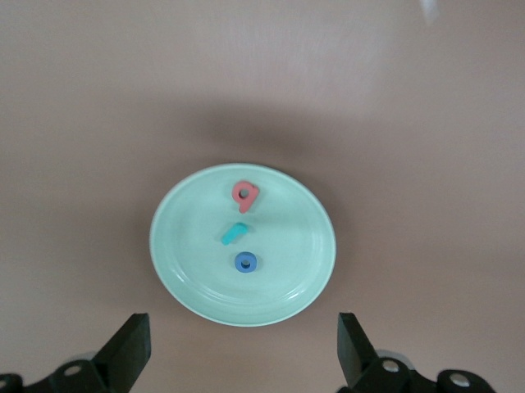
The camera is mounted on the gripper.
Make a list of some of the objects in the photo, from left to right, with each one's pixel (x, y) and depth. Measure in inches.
turquoise plastic piece: [239, 228]; 13.8 in
blue ring: [244, 262]; 14.5 in
red plastic letter: [244, 193]; 13.4 in
turquoise plastic piece: [266, 264]; 14.5 in

